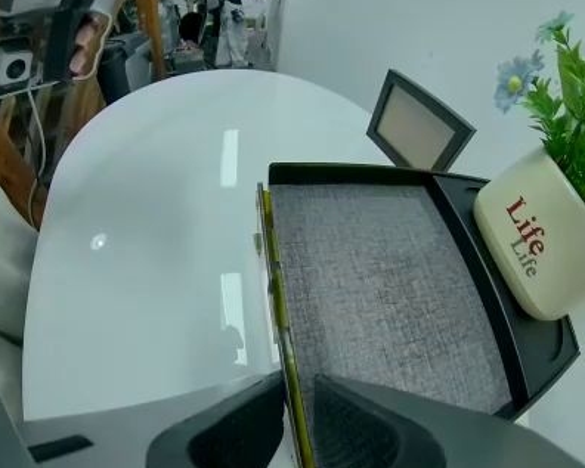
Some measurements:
farther from camera: the spot at column 149, row 135 than the spot at column 436, row 166?
A) Yes B) No
Answer: A
Work out how far the spot at column 436, row 166 is from the spot at column 411, row 298.
A) 8.3 inches B) 4.0 inches
Answer: A
Need the farther of the spot at column 411, row 298 and the spot at column 129, row 211 from the camera.
A) the spot at column 411, row 298 B) the spot at column 129, row 211
Answer: B
What's the distance to the spot at column 172, row 207 from the camera position?
A) 5.1 inches B) 27.2 inches C) 15.6 inches D) 8.9 inches
Answer: D
